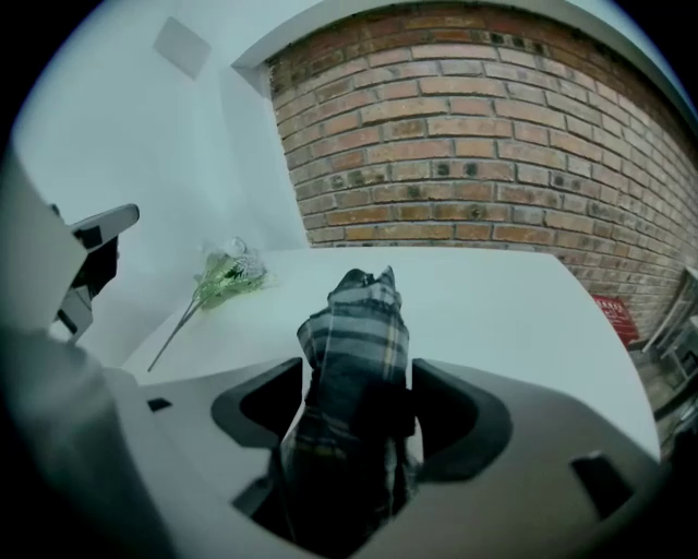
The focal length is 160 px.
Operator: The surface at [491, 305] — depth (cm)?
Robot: Around 17.0 cm.
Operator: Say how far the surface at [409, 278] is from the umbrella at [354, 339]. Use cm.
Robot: Around 18.5 cm.
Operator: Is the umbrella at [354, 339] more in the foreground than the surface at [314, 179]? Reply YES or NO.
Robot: YES.
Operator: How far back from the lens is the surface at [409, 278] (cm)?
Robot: Around 24.5 cm.
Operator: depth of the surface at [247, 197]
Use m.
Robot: Around 0.421 m.
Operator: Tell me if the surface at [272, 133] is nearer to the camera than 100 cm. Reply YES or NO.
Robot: YES.
